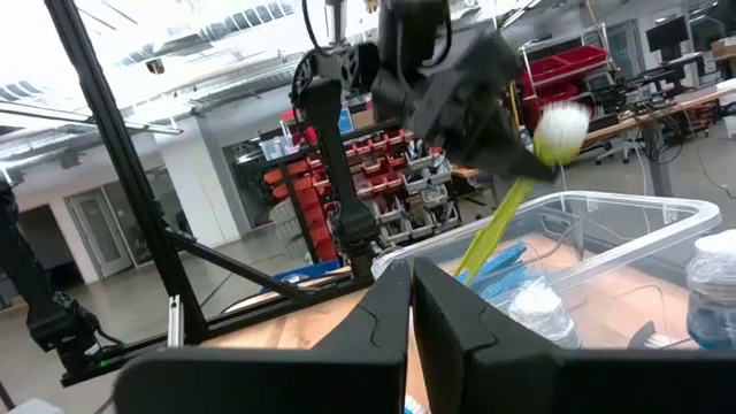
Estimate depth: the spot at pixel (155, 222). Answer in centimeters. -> roughly 71.0 centimeters
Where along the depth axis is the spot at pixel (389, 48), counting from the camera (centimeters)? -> roughly 36.2 centimeters
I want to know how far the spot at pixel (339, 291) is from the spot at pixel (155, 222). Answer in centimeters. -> roughly 38.0 centimeters
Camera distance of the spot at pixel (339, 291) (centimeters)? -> roughly 76.0 centimeters
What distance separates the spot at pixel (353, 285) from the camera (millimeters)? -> roughly 764 millimeters
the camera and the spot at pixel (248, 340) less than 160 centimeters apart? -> yes
